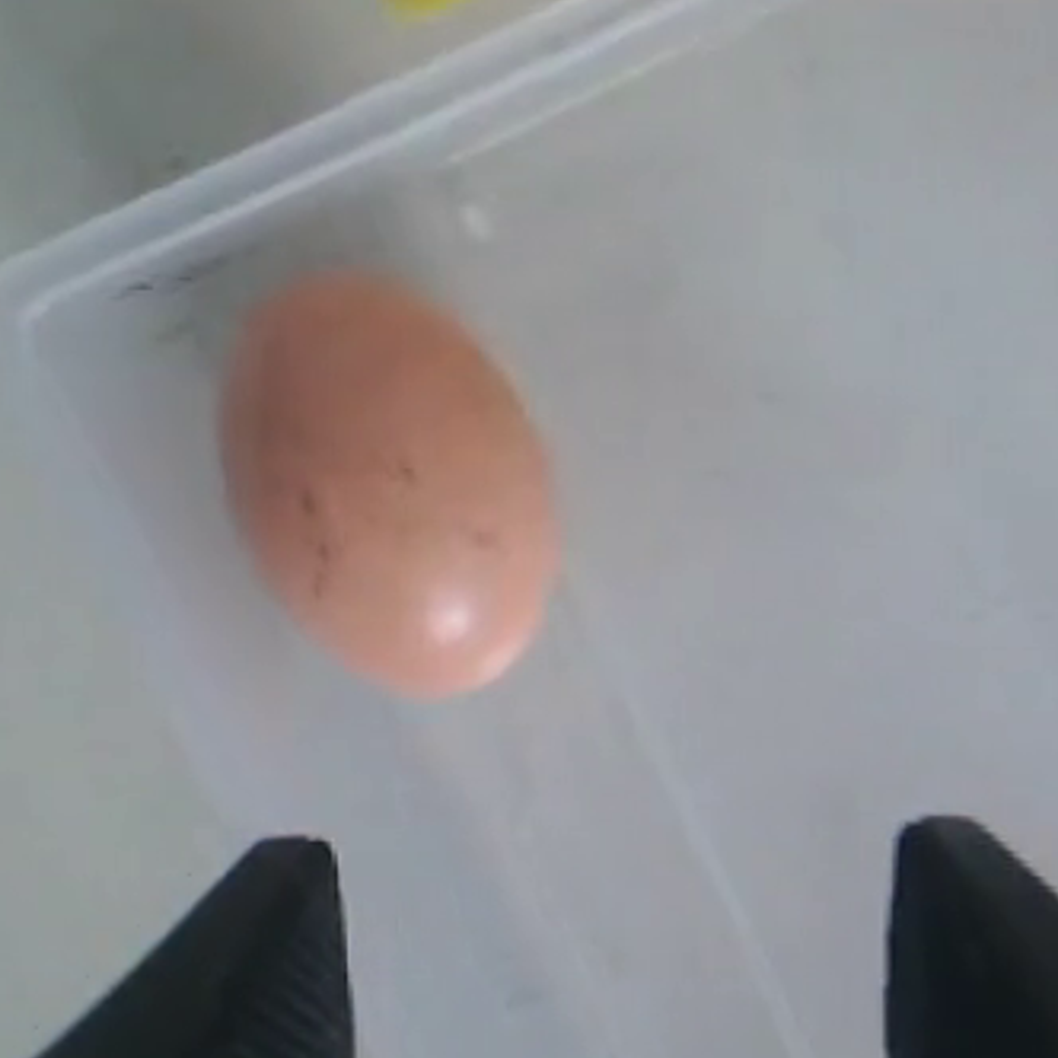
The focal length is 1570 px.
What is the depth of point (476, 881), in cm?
25.5
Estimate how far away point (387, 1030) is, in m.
0.26
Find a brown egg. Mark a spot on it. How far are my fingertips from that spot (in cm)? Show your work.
Where the fingertips would meet: pixel (614, 950), depth ≈ 12.0 cm
Brown egg: pixel (384, 457), depth ≈ 18.9 cm
Ahead = object depth - fingertip depth = 18.9 - 12.0 = 6.9 cm
Right of the fingertips ≈ -2.7 cm
Down from the fingertips ≈ -4.0 cm
Straight-line distance = √(ahead² + right² + down²) = √(6.9² + (-2.7)² + (-4.0)²) = 8.4 cm
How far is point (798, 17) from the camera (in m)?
0.23
